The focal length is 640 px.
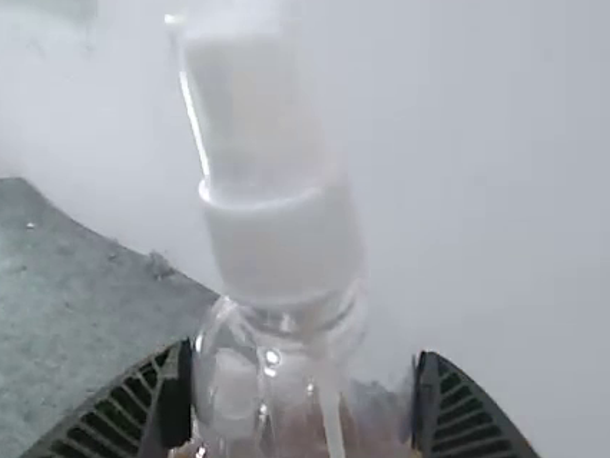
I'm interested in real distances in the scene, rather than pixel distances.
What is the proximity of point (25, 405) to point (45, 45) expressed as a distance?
1.489 feet

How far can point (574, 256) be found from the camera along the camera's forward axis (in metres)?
0.504

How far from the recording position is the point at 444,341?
575 millimetres

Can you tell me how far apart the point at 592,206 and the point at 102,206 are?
51.4 cm

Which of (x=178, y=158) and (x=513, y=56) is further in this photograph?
(x=178, y=158)

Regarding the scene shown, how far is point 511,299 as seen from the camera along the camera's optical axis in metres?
0.537

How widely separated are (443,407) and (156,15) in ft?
1.945

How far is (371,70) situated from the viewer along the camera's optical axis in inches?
20.80

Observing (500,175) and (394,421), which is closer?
(394,421)

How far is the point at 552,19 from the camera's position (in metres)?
0.457

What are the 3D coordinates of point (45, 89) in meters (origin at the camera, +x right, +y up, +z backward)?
(-0.303, 0.163, -0.742)

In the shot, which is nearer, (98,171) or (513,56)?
(513,56)

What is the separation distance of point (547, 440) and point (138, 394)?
52.5cm

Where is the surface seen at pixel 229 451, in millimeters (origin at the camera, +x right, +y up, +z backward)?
(-14, -42, -121)

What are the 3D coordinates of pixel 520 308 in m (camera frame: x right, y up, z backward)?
(0.175, -0.065, -0.536)

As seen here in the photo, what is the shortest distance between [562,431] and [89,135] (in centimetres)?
56.3

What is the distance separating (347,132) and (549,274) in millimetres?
199

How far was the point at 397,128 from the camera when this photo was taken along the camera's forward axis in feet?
1.756

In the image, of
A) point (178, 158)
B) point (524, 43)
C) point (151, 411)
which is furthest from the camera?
point (178, 158)

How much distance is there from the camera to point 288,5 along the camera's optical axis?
0.550m

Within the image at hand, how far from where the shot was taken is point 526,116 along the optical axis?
48.5 cm

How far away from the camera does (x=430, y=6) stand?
0.492 m

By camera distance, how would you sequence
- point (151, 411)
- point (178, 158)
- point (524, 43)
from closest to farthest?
point (151, 411) → point (524, 43) → point (178, 158)
